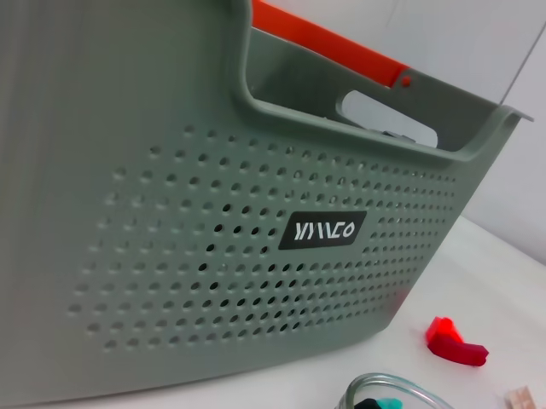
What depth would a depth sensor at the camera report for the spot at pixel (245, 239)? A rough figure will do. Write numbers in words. Twenty-four centimetres
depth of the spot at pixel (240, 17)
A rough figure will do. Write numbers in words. Seventeen centimetres
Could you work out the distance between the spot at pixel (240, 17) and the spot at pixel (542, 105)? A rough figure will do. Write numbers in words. Eighty-two centimetres
